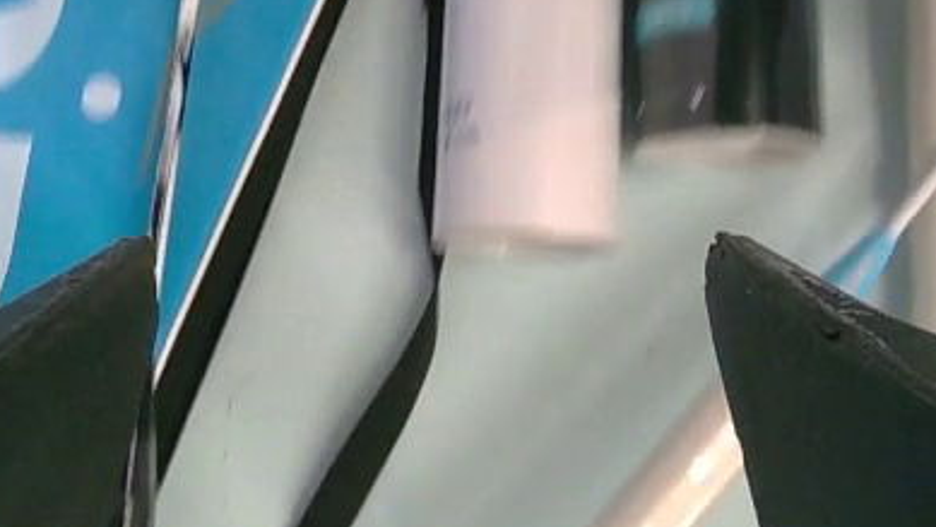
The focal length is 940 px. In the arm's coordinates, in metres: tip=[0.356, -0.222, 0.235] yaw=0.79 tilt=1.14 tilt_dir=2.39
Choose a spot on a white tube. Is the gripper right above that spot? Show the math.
White tube: at (535, 1)
Spot straight below the gripper: (478, 340)
Error right in the image ≈ 0.023 m
Error up in the image ≈ 0.110 m
Image right, in the arm's axes = (cos(yaw), sin(yaw)) = (cos(0.79), sin(0.79)) = (0.704, 0.710)
Image up, in the arm's axes = (-sin(yaw), cos(yaw)) = (-0.710, 0.704)
Move = error right · image right + error up · image up = 0.023 · (0.704, 0.710) + 0.110 · (-0.710, 0.704) = (-0.062, 0.094) m
New position = tip + move = (0.356, -0.222) + (-0.062, 0.094) = (0.294, -0.128) m
Distance to move = √((-0.062)² + 0.094²) = 0.113 m
Lined up (within 0.02 m)? 0.113 ≥ 0.02, so no
